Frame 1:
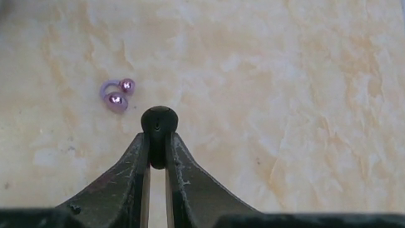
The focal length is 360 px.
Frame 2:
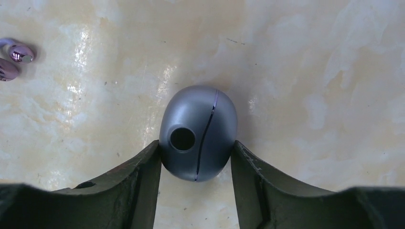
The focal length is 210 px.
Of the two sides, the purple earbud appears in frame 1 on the left.
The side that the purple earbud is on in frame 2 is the left.
